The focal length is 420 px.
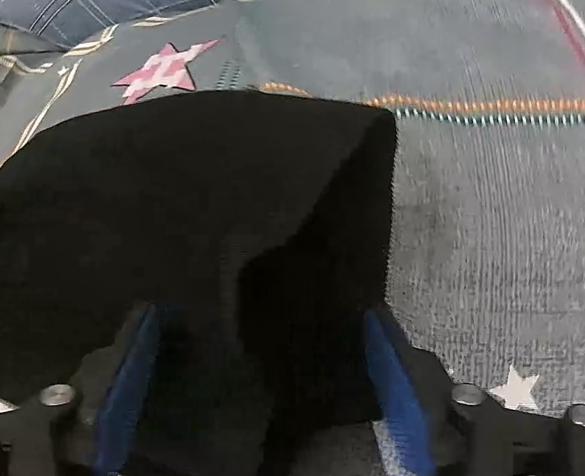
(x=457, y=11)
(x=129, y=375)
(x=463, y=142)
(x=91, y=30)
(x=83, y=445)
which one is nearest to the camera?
(x=83, y=445)

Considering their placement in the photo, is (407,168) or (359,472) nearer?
(359,472)

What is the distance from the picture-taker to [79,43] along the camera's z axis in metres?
0.436

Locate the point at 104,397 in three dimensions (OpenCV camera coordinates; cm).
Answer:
(-3.6, 3.3, 7.3)

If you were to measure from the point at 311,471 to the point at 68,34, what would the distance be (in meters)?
0.535

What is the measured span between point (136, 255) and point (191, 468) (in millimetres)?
64

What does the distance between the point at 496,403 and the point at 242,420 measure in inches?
2.32

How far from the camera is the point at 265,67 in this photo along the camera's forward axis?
23.6cm

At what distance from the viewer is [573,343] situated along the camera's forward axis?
0.109 meters

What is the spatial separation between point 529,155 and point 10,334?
209 millimetres

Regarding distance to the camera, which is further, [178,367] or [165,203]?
[165,203]

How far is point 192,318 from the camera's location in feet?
0.355

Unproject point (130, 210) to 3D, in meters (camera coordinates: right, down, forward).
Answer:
(-0.052, -0.008, 0.127)

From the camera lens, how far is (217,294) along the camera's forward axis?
0.358 ft

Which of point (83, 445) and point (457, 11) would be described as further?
point (457, 11)

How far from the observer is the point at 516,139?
156mm

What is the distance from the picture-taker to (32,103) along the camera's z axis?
357 millimetres

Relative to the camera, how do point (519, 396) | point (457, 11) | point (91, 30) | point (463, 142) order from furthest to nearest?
point (91, 30) → point (457, 11) → point (463, 142) → point (519, 396)

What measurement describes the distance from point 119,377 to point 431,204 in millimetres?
124

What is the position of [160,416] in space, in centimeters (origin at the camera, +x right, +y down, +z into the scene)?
(-3.3, 4.7, 9.7)

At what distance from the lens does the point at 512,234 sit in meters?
0.136

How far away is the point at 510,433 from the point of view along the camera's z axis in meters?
0.067

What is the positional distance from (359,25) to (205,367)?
0.221 meters
